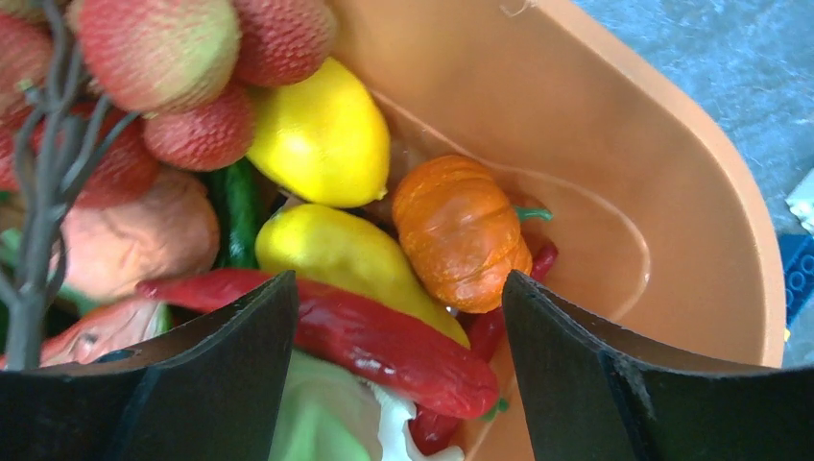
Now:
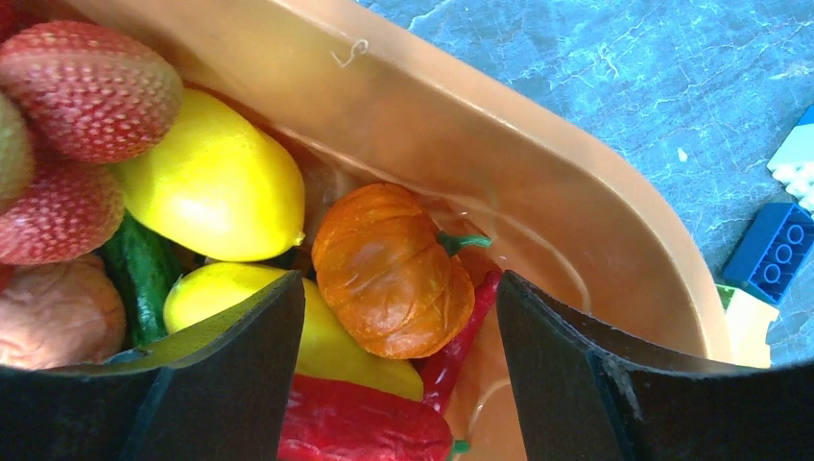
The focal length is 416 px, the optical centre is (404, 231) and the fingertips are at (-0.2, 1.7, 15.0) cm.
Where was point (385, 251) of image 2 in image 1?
[471, 204]
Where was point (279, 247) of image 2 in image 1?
[364, 198]
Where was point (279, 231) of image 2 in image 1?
[367, 183]
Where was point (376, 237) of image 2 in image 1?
[464, 191]
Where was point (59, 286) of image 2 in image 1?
[180, 200]
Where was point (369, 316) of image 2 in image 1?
[449, 259]
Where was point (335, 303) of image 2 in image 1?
[416, 248]
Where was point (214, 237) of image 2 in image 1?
[314, 178]
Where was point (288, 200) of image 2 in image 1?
[381, 156]
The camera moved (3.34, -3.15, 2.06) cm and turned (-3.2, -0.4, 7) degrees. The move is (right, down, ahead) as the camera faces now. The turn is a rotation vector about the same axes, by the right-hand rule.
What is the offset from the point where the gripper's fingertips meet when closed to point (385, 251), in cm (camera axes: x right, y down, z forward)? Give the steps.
In image 1: (471, 204)
Lens distortion: small
Without the rotation = (471, 204) rotated by (3.2, 0.4, -7) degrees = (469, 172)
Disparity in x = 469 - 385 = 84 px
Pixels from centre = 469 - 404 = 65 px
Depth = (focal length × move right - pixels from centre × move ahead) / disparity = (416 × 3.34 - 65 × 2.06) / 84 = (1389.44 - 133.9) / 84 = 1255.54 / 84 = 14.9 cm
Right of the camera = (x - centre x) × depth / focal length = (385 - 404) × 14.9 / 416 = -0.7 cm
Down from the camera = (y - centre y) × depth / focal length = (251 - 231) × 14.9 / 416 = 0.7 cm
Offset = (right, down, depth) - fingertips = (-0.7, 0.7, 14.9) - (-0.2, 1.7, 15.0) = (-0.5, -1.0, -0.1) cm
Between the fingers? maybe
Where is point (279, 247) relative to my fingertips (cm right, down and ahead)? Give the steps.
In image 1: (364, 198)
Lens distortion: small
Without the rotation = (364, 198) rotated by (3.2, 0.4, -7) degrees = (362, 180)
Disparity in x = 362 - 279 = 83 px
Pixels from centre = 362 - 404 = -42 px
Depth = (focal length × move right - pixels from centre × move ahead) / disparity = (416 × 3.34 - (-42) × 2.06) / 83 = (1389.44 - (-86.52)) / 83 = 1475.96 / 83 = 17.8 cm
Right of the camera = (x - centre x) × depth / focal length = (279 - 404) × 17.8 / 416 = -5.3 cm
Down from the camera = (y - centre y) × depth / focal length = (247 - 231) × 17.8 / 416 = 0.7 cm
Offset = (right, down, depth) - fingertips = (-5.3, 0.7, 17.8) - (-0.2, 1.7, 15.0) = (-5.1, -1.0, 2.8) cm
Between the fingers? no
